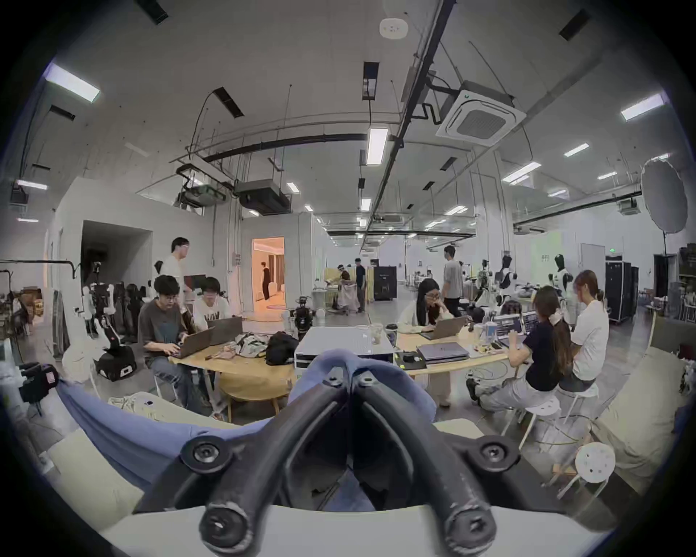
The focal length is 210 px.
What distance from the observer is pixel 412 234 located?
804.7 cm

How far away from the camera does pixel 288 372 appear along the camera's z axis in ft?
3.650

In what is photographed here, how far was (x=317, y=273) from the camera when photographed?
670.5cm

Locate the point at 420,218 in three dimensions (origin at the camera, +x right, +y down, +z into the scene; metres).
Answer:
(3.135, -2.597, 8.350)

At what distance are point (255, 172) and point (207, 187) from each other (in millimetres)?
2112

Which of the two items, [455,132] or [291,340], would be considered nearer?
[291,340]

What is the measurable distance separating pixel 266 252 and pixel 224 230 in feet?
4.990

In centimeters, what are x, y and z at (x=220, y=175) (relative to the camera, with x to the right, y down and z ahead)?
(-273.4, -221.2, 352.1)

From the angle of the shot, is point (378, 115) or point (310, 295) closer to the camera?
point (378, 115)

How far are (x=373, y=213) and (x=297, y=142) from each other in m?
4.882

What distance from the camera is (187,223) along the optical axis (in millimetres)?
4358

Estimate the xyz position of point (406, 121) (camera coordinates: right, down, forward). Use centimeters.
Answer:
(91.2, -246.1, 253.8)

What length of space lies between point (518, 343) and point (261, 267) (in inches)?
258.19

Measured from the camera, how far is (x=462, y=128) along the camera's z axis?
2061 millimetres

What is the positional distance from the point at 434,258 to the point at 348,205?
4.130 metres

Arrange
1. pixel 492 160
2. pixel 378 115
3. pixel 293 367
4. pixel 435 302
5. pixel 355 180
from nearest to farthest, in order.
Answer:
pixel 293 367 < pixel 435 302 < pixel 378 115 < pixel 492 160 < pixel 355 180

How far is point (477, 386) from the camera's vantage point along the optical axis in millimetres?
1566

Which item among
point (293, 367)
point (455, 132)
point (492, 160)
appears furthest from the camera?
point (492, 160)

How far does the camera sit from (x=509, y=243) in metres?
4.898

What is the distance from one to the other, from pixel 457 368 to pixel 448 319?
0.484 metres

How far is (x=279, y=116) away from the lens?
3.880 metres

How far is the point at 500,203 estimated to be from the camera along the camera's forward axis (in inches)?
193.60

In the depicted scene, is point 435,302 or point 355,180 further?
point 355,180
